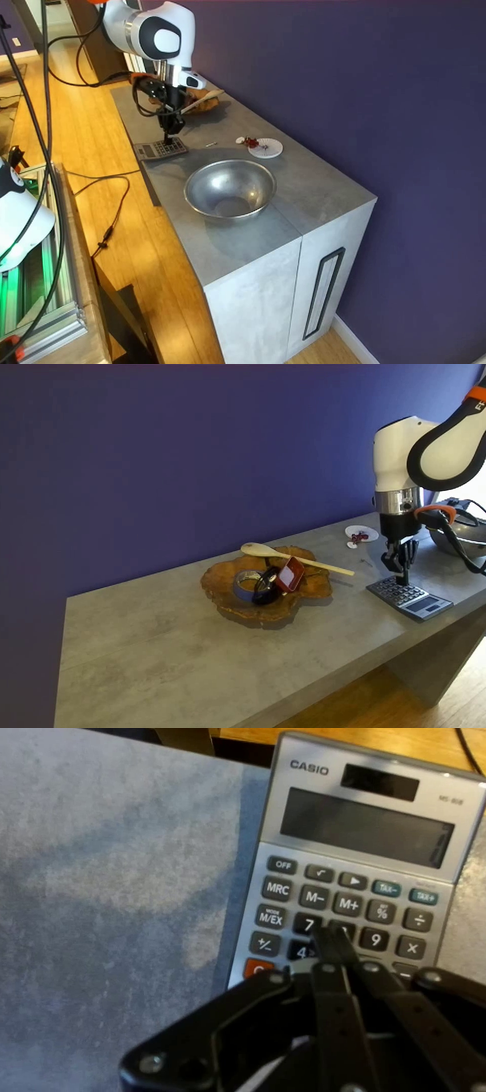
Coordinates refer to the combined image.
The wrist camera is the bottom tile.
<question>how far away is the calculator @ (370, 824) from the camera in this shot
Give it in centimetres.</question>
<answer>around 18.0 centimetres</answer>
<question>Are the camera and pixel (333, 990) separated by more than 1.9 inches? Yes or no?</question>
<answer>yes</answer>
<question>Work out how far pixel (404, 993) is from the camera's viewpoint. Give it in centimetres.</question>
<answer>around 10.2 centimetres</answer>
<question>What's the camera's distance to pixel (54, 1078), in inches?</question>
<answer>around 8.1 inches</answer>
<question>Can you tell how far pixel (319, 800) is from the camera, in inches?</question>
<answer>around 7.0 inches</answer>
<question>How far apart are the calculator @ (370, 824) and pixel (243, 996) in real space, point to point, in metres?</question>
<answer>around 0.116 metres</answer>
